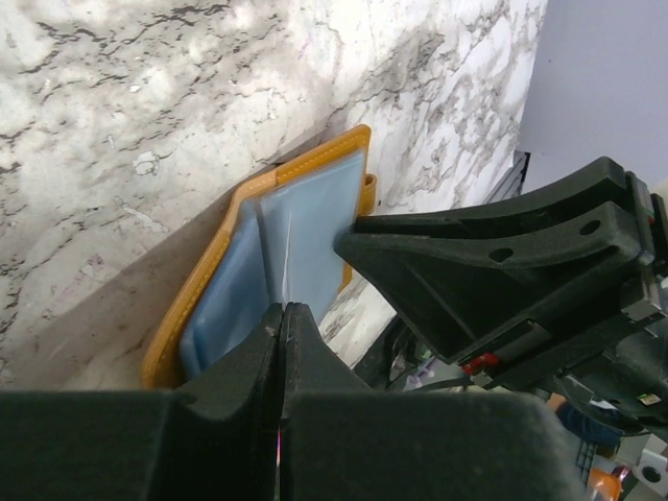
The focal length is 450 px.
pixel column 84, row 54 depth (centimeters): 10.6
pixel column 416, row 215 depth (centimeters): 23.1
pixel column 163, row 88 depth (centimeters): 12.8
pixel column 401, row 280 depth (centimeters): 22.1
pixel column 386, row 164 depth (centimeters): 27.6
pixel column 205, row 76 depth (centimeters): 13.9
